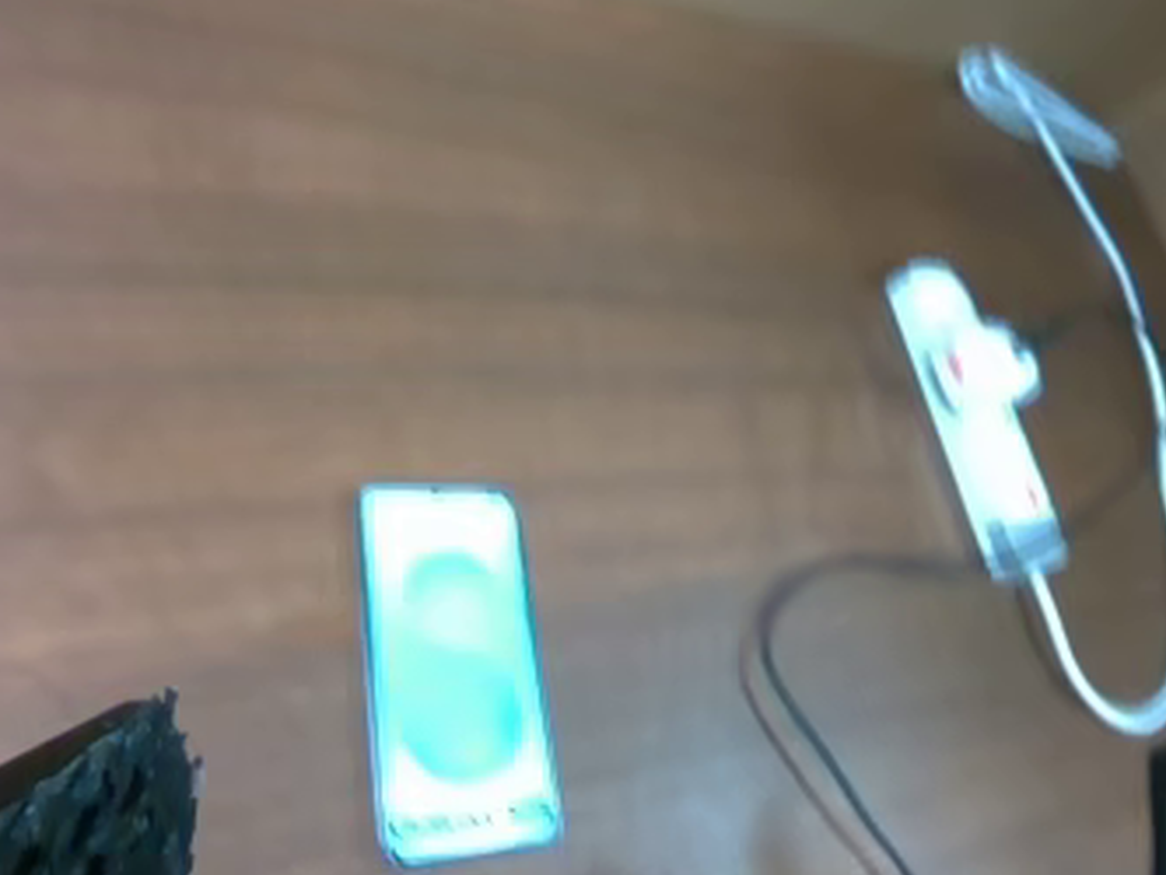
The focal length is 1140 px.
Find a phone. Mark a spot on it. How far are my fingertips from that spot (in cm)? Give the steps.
Where the fingertips would meet: pixel (729, 768), depth ≈ 9.5 cm
Phone: pixel (453, 680), depth ≈ 45.1 cm
Forward = object depth - fingertip depth = 45.1 - 9.5 = 35.6 cm
Right of the fingertips ≈ -11.4 cm
Down from the fingertips ≈ 9.1 cm
Total distance = √(forward² + right² + down²) = √(35.6² + (-11.4)² + 9.1²) = 38.5 cm
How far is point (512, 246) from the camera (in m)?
0.58
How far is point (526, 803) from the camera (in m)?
0.45
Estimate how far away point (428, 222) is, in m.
0.55
